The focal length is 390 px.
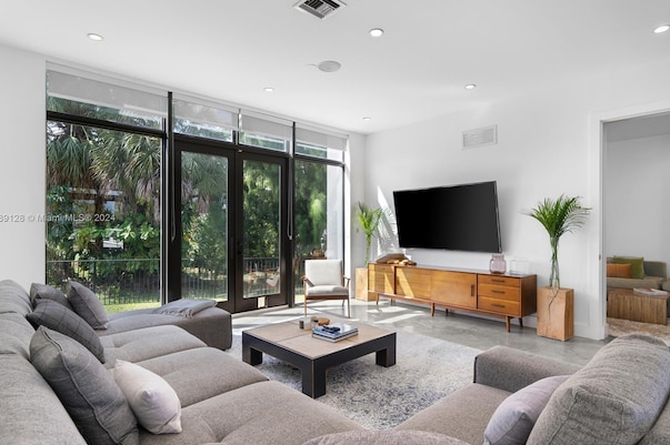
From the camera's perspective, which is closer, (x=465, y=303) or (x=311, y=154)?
(x=465, y=303)

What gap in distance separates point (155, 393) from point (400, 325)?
12.2 feet

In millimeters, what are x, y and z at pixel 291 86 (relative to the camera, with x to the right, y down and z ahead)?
(-506, -1592, 4504)

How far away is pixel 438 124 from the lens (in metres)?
5.85

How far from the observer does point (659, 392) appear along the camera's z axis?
3.67 feet

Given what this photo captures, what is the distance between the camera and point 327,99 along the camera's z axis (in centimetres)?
499

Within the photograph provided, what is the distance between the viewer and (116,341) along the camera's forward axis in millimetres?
2701

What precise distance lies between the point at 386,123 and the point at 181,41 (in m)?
3.57

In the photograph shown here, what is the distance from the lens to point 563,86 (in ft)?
14.9

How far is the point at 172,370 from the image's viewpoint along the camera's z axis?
218 centimetres

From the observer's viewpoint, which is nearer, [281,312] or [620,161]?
[281,312]

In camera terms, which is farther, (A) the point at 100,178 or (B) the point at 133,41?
(A) the point at 100,178

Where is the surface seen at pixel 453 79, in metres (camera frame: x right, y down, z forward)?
(1.33, -1.60, 4.35)

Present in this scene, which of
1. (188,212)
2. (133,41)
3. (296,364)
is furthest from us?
(188,212)

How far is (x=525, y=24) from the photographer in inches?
124

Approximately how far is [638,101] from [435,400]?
3.71m

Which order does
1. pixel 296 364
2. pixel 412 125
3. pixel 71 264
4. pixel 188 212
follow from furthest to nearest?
pixel 412 125, pixel 188 212, pixel 71 264, pixel 296 364

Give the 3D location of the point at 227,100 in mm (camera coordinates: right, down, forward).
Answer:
(-1399, -1585, 5002)

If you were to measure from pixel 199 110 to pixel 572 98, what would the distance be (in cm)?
446

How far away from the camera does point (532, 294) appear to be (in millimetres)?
4704

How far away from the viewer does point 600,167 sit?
14.1 feet

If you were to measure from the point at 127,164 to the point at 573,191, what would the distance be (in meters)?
5.12

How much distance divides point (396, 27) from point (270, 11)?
1.02 metres
